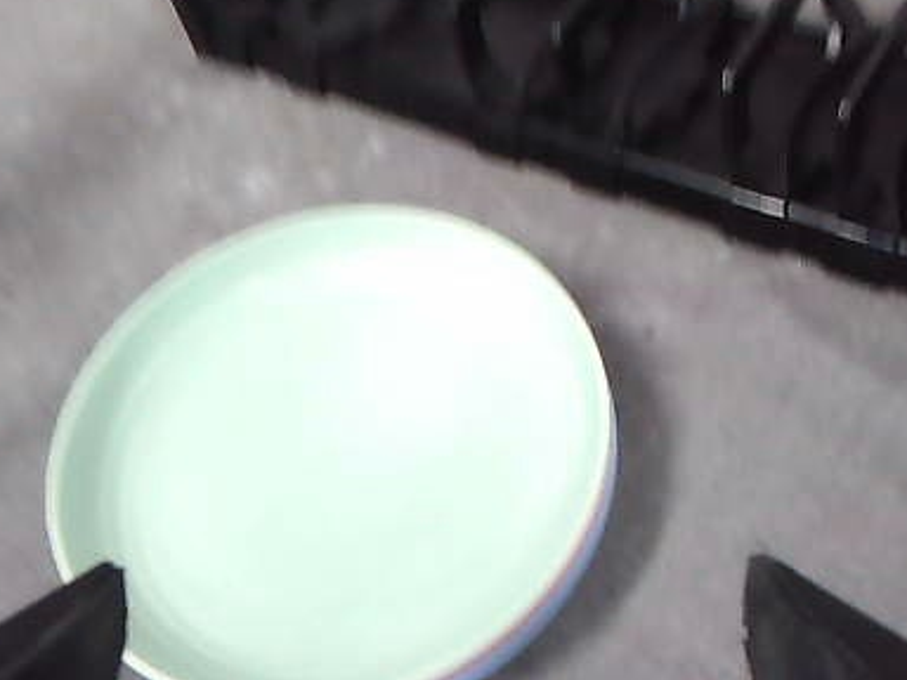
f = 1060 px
[request] Camera view: the pale green plate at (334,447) left or right of the gripper? Answer in a sentence.
[reply] For the pale green plate, it's left.
[request] fingertips to the black dish rack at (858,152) under 0.51 metres? (Y/N)
[reply] Y
[request] What is the remaining forward travel for the fingers to reach the pale green plate? No need to be exact. Tell me briefly.
[reply] Around 0.26 metres to go.
